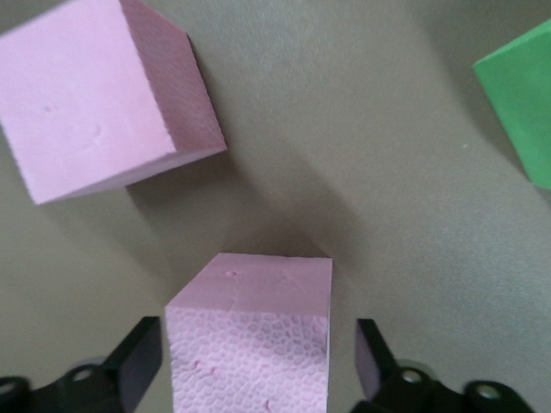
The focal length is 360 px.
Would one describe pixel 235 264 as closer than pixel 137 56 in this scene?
No

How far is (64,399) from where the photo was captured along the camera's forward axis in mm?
97

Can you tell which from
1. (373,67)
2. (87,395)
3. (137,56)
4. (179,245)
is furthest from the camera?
(179,245)

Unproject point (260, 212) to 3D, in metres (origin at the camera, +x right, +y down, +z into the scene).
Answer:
(-0.008, 0.003, 0.185)

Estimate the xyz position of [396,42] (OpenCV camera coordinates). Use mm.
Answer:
(54, -74, 159)

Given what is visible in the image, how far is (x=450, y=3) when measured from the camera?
0.153m

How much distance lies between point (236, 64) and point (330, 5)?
50 millimetres

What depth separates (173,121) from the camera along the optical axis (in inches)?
5.11

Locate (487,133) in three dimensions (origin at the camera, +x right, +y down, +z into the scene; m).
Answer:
(0.096, -0.033, 0.161)

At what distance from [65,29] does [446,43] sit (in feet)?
0.496

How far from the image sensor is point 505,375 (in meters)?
0.181

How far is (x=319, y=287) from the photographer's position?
0.493 feet

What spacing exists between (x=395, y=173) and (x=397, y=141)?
15 mm

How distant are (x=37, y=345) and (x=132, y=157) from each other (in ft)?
0.570

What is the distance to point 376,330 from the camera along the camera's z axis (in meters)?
0.139

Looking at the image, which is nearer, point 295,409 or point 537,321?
point 295,409

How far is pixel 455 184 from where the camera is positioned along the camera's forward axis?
0.167 metres

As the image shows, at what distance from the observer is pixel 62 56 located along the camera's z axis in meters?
0.124

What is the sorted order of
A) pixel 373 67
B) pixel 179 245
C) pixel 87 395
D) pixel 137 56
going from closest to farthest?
pixel 87 395 → pixel 137 56 → pixel 373 67 → pixel 179 245

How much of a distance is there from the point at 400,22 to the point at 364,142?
54 mm

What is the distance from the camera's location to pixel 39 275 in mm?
215

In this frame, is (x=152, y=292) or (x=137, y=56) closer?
(x=137, y=56)

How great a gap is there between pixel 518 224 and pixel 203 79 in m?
0.165
